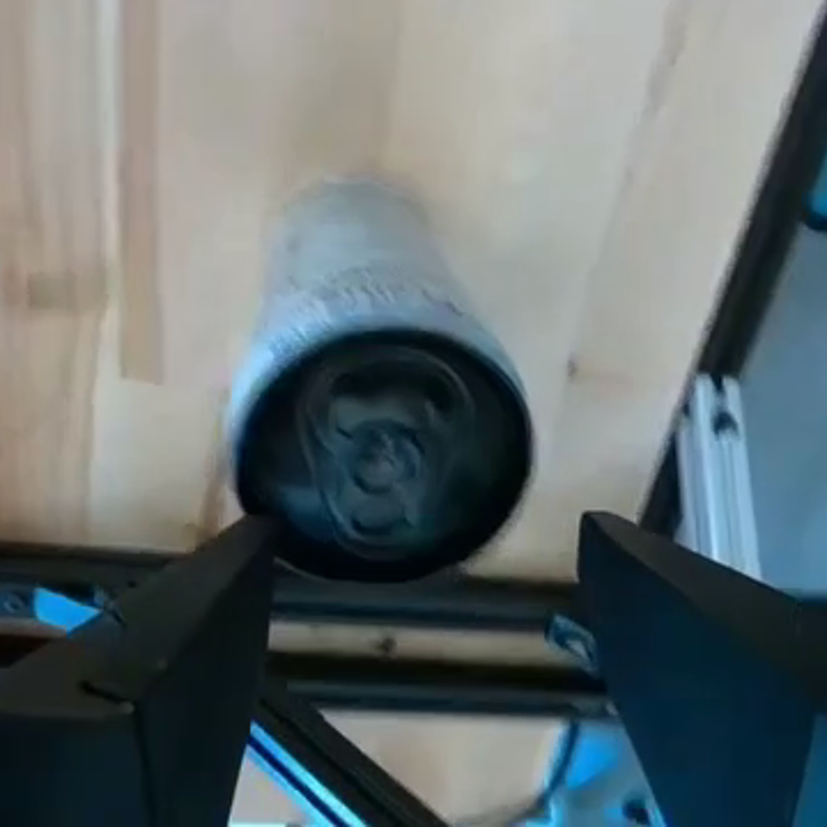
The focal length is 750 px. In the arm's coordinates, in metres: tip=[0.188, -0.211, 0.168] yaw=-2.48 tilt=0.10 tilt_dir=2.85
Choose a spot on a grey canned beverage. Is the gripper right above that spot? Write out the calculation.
Grey canned beverage: pixel (377, 414)
Going straight down, the gripper lands at: (414, 468)
Error right in the image: about -0.006 m
Error up in the image: about 0.010 m
Image right, in the arm's axes = (cos(yaw), sin(yaw)) = (cos(-2.48), sin(-2.48)) = (-0.789, -0.614)
Image up, in the arm's axes = (-sin(yaw), cos(yaw)) = (0.614, -0.789)
Move = error right * image right + error up * image up = -0.006 * (-0.789, -0.614) + 0.010 * (0.614, -0.789) = (0.011, -0.004) m
Target = tip + move = (0.188, -0.211) + (0.011, -0.004) = (0.199, -0.215) m
Length of the move = sqrt(0.011^2 + (-0.004)^2) = 0.012 m
Lined up (within 0.02 m)? 0.012 < 0.02, so yes
